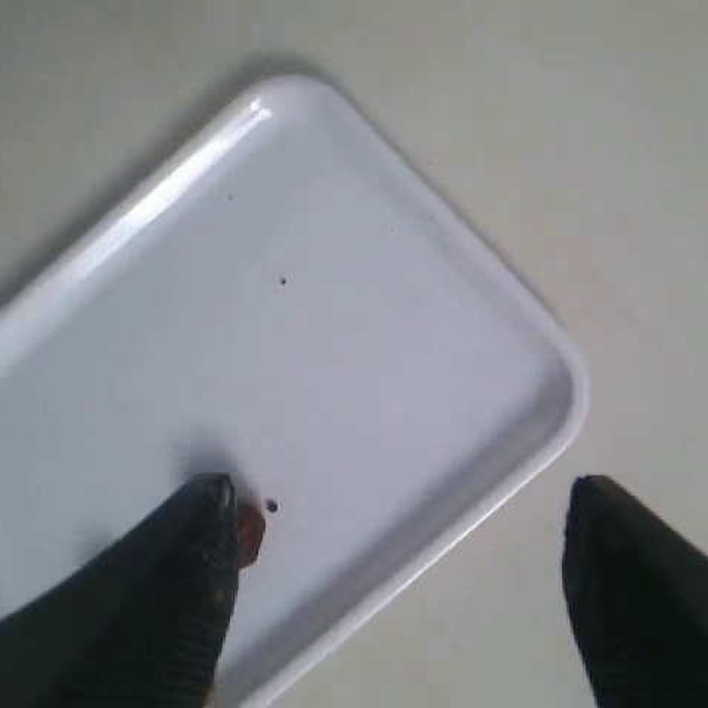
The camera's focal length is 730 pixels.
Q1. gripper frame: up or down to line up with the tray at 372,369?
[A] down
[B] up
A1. [A]

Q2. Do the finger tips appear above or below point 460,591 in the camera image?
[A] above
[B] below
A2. [A]

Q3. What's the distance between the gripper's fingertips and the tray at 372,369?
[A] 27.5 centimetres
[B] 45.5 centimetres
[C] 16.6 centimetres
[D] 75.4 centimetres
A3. [C]

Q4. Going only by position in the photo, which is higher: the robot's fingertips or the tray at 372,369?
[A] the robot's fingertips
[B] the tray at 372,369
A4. [B]

